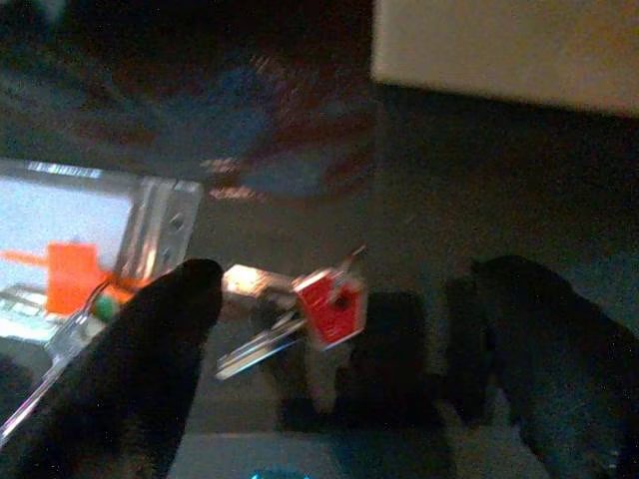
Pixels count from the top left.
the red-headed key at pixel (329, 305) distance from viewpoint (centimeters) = 12.3
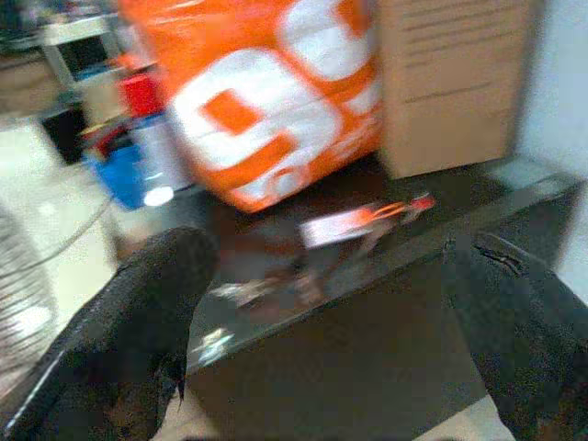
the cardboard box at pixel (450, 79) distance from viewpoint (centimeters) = 45.5
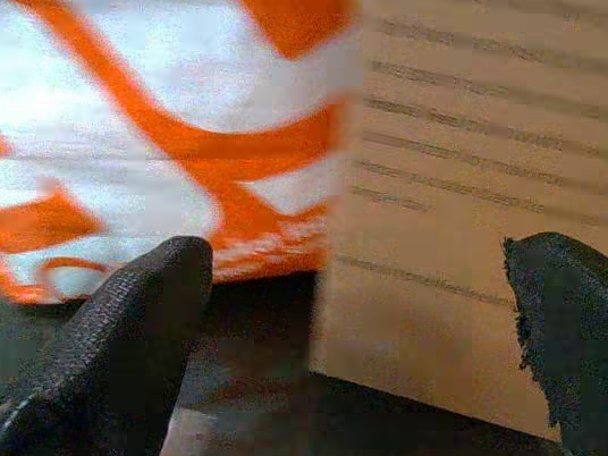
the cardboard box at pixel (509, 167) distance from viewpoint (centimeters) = 14.2
